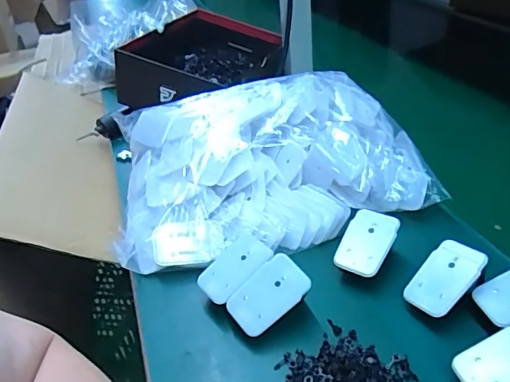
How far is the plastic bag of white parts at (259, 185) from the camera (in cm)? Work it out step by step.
Opposite edges: (114, 248), (440, 182)
Physical size ≈ 40.7 cm
Apparent size = √((440 - 114)² + (248 - 182)²) = 333 px
Focal length ≈ 460 px
Depth = focal length × physical size / apparent size = 460 × 40.7 / 333 = 56.2 cm
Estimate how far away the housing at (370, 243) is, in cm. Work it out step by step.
Opposite edges: (380, 213), (351, 272)
Physical size ≈ 6.4 cm
Apparent size = √((380 - 351)² + (272 - 213)²) = 66 px
Depth = focal length × physical size / apparent size = 460 × 6.4 / 66 = 44.6 cm
